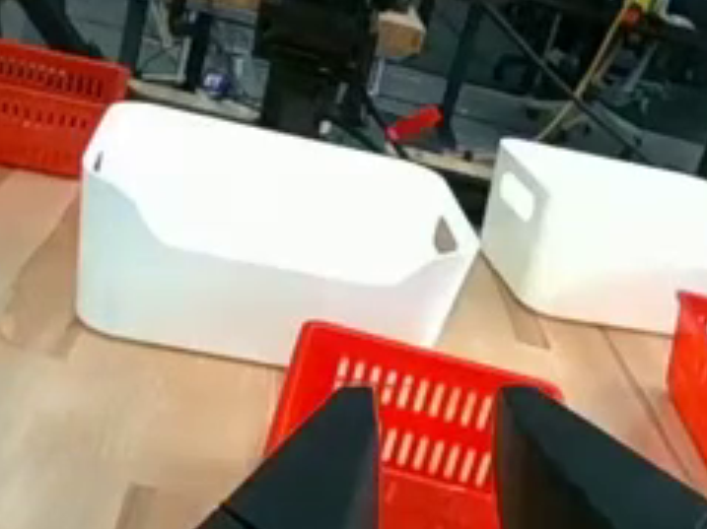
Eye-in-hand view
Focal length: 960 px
Camera-to-point at (309,63) range (cm)? A rough figure will do.
72 cm

Is the point at (383,329) nearer the camera than the point at (655,223), or is it the reverse?
The point at (383,329)

Is the point at (338,205) set back farther from the camera than the point at (208,391)? Reply YES or NO.
YES

Distance from the point at (105,373) to the point at (309,63) (cm)? A rough figure will do.
36 cm

How far into the scene is the point at (187,252), counting from the camera (cm)? A rough figure will do.
44 cm

